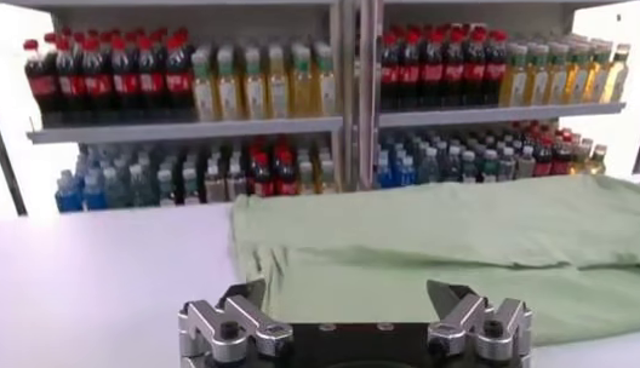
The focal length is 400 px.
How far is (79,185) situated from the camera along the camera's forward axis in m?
1.21

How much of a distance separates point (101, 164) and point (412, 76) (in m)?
1.01

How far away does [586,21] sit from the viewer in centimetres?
154.3

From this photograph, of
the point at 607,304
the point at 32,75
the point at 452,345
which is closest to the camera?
the point at 452,345

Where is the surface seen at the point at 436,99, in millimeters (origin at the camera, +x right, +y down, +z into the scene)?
(372, -267, 1270)

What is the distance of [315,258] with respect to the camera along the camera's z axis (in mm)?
397

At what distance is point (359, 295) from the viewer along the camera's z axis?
13.60 inches

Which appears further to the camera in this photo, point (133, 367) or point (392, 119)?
point (392, 119)

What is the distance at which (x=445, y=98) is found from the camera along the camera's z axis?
1.27 m

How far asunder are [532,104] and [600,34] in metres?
0.56

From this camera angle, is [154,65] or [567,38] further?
[567,38]

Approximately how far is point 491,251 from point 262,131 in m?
0.89

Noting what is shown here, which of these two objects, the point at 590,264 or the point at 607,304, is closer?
the point at 607,304

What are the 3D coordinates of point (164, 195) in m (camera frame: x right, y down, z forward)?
(-0.477, 0.036, 1.227)

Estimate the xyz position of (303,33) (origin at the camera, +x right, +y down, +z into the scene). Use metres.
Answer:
(-0.058, -0.540, 1.440)

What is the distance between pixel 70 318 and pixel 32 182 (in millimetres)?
1749

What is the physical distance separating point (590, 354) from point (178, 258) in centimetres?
36.0

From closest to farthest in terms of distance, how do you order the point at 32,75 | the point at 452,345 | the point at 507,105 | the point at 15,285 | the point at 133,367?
the point at 452,345, the point at 133,367, the point at 15,285, the point at 32,75, the point at 507,105

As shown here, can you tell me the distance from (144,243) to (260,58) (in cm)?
87.8

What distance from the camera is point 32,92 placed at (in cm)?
111.6

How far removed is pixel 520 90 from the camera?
1279mm

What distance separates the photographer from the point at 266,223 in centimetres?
46.3

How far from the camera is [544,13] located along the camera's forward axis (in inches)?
61.12
